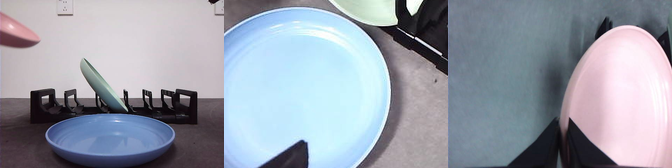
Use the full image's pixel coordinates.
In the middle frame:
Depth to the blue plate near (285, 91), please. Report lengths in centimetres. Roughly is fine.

38 cm.

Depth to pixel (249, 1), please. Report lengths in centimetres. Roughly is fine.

43 cm.

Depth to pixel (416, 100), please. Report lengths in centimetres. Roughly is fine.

37 cm.

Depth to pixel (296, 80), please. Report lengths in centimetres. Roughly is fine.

38 cm.

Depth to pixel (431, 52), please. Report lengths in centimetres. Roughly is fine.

37 cm.

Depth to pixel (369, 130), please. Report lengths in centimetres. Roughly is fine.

34 cm.

